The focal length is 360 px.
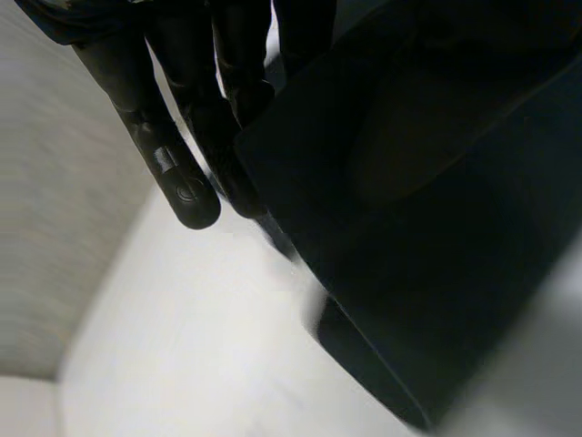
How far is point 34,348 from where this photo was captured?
2.196 feet

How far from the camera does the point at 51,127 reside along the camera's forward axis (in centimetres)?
62.4

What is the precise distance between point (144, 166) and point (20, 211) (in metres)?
0.23

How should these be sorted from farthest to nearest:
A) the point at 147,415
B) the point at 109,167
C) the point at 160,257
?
the point at 109,167
the point at 160,257
the point at 147,415

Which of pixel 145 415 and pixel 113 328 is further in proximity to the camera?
pixel 113 328

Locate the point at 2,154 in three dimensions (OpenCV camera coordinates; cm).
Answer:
(-48.5, -11.3, 59.2)

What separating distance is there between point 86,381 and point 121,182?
14.28 inches

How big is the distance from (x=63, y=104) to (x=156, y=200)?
230mm

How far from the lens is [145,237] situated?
66.1 centimetres

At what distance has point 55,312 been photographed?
2.228 ft

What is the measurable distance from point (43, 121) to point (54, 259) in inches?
9.87

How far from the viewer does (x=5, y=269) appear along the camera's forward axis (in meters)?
0.62

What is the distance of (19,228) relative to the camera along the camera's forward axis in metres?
0.62

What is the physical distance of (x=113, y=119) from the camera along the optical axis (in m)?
0.68

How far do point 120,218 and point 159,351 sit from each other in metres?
0.36

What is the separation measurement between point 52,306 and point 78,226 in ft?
0.53

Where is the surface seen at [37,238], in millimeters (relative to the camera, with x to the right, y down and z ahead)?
(-461, 32, 642)

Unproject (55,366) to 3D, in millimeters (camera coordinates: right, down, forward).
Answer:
(-464, 285, 695)

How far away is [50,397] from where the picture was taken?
642 millimetres

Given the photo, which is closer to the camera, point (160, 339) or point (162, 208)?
point (160, 339)

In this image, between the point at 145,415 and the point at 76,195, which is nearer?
the point at 145,415

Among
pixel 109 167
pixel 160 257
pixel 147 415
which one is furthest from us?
pixel 109 167

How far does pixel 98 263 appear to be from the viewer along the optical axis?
707mm
